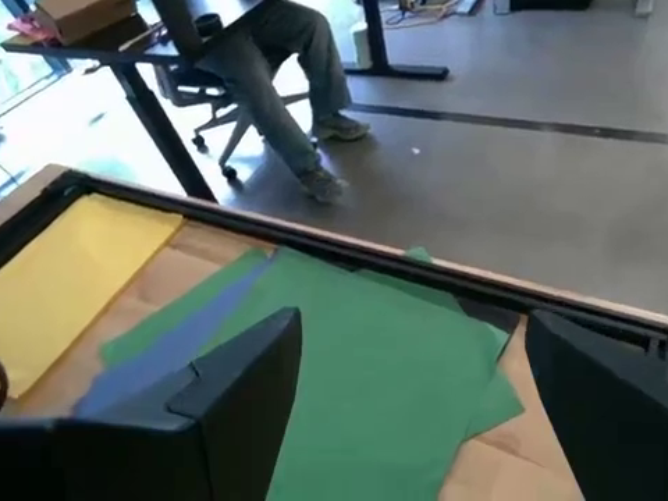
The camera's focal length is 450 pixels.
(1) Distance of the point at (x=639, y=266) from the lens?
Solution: 1.35 m
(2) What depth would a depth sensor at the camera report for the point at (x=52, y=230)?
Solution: 0.75 m
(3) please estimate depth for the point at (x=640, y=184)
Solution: 1.57 m
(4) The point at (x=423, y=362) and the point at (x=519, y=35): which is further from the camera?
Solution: the point at (x=519, y=35)
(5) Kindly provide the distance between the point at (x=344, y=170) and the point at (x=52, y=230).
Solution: 1.40 m
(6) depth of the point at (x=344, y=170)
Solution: 2.02 m
